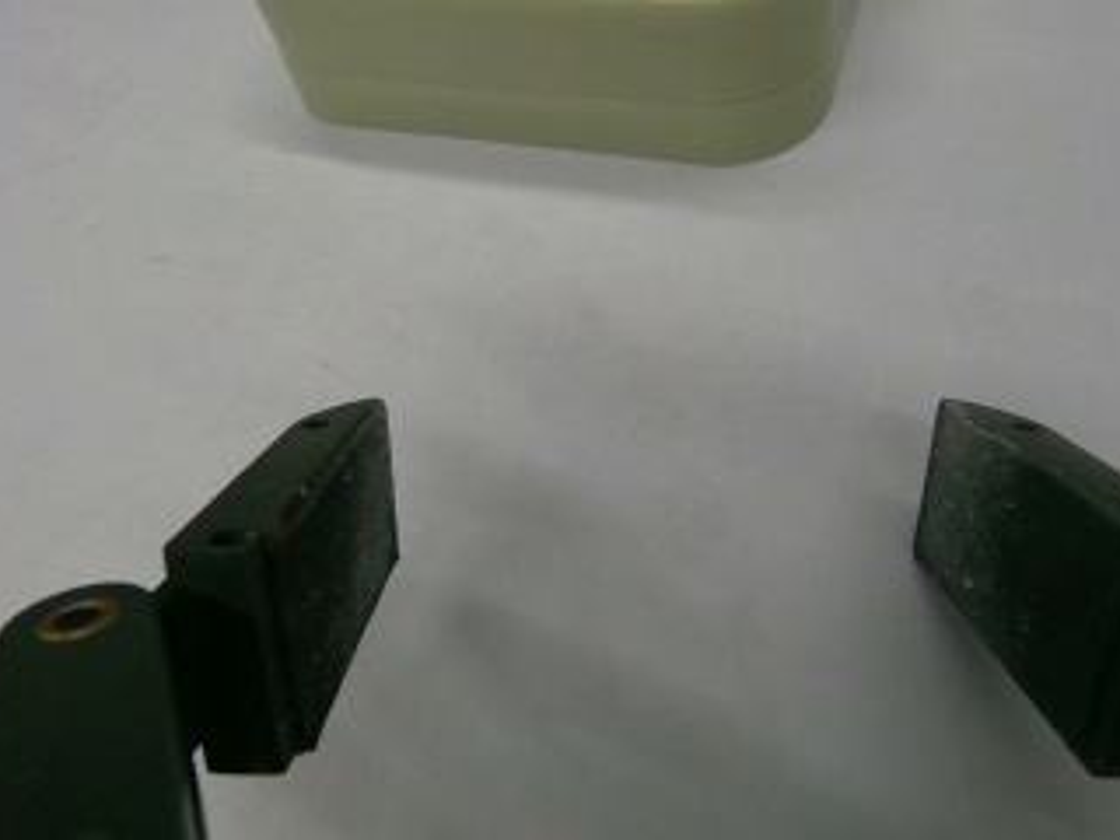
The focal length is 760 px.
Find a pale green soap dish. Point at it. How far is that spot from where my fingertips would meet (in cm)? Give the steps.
Where the fingertips would meet: at (653, 463), depth ≈ 11.2 cm
Pale green soap dish: at (680, 78), depth ≈ 13.3 cm
Ahead = object depth − fingertip depth = 13.3 − 11.2 = 2.1 cm
Right of the fingertips ≈ 0.6 cm
Down from the fingertips ≈ -6.6 cm
Distance = √(ahead² + right² + down²) = √(2.1² + 0.6² + (-6.6)²) = 7.0 cm
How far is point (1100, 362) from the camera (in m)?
0.114
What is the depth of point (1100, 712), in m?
0.064
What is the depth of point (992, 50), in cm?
15.0
